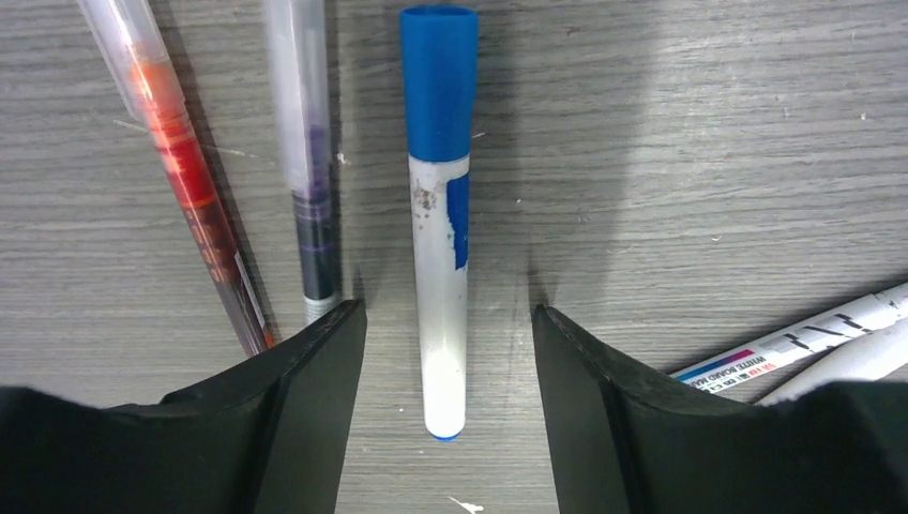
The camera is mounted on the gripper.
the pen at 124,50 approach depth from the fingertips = 0.6 in.
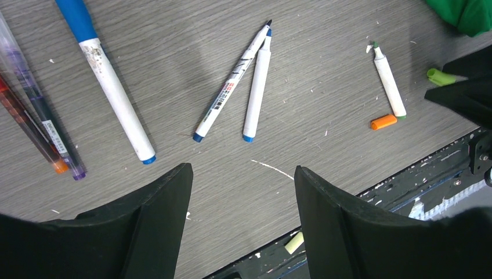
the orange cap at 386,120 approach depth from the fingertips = 5.5 in.
